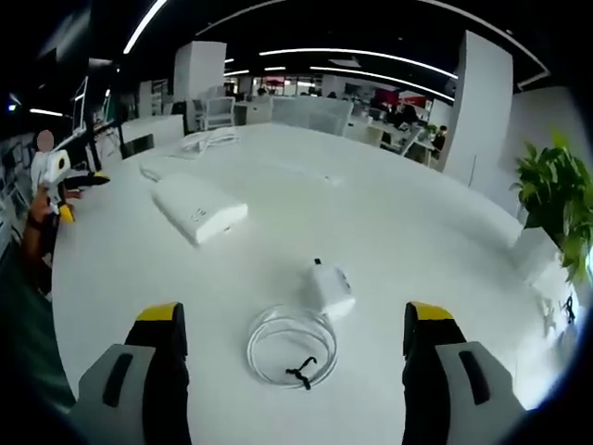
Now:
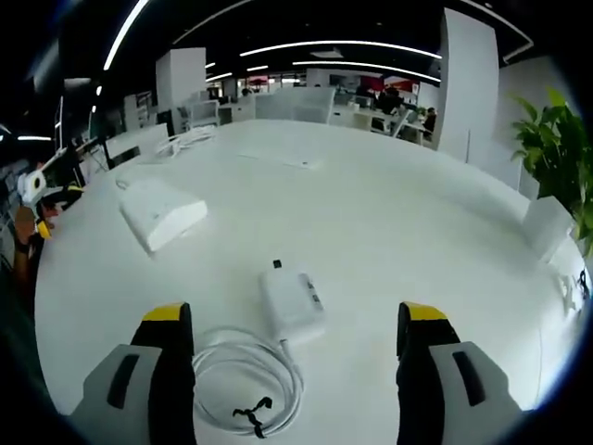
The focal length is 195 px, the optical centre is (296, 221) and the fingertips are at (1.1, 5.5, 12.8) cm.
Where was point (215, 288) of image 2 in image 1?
[263, 277]
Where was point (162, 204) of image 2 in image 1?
[207, 202]
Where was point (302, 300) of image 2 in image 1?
[338, 287]
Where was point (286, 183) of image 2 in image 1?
[313, 194]
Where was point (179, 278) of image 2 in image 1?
[226, 269]
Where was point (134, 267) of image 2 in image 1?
[179, 257]
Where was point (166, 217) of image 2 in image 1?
[214, 215]
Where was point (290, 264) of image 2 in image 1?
[327, 262]
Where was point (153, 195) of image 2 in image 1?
[193, 192]
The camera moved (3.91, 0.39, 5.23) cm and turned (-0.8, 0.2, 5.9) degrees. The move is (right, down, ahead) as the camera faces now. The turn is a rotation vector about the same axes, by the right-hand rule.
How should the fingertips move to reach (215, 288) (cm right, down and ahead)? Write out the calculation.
In image 1: (263, 277)
Lens distortion: too large to triangulate
Depth ≈ 15.4 cm
Right of the camera ≈ -7.1 cm
Down from the camera ≈ 5.9 cm
Offset = (right, down, depth) - fingertips = (-7.1, 5.9, 15.4) - (1.1, 5.5, 12.8) = (-8.2, 0.4, 2.6) cm
Is that point where the fingertips would close? no
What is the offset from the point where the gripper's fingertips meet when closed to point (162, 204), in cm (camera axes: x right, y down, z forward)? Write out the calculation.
In image 1: (207, 202)
Lens distortion: too large to triangulate
Depth ≈ 21.2 cm
Right of the camera ≈ -17.6 cm
Down from the camera ≈ -2.2 cm
Offset = (right, down, depth) - fingertips = (-17.6, -2.2, 21.2) - (1.1, 5.5, 12.8) = (-18.7, -7.7, 8.4) cm
Is that point where the fingertips would close? no
